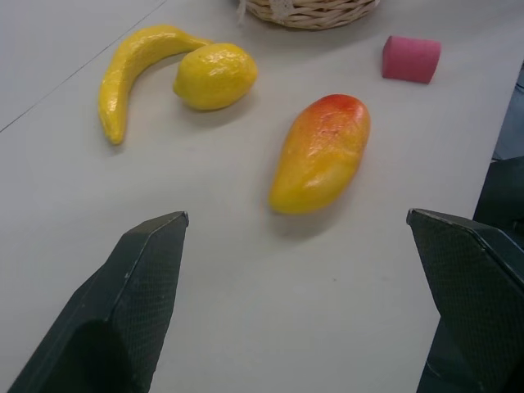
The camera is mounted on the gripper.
Please determine how far apart the basket near [300, 14] and the banana near [155, 42] are. Tell me briefly.

The real-world distance between the basket near [300, 14] and the banana near [155, 42] is approximately 14.7cm.

Range to the yellow-orange mango? Tell me briefly.

Along the camera's viewing axis, the yellow-orange mango is 21.3cm out.

would the yellow-orange mango be more than 9.9cm across
True or false?

False

How far should the jaws open to grab the lemon near [217, 73]? Tell me briefly.

The width across the lemon near [217, 73] works out to 7.2cm.

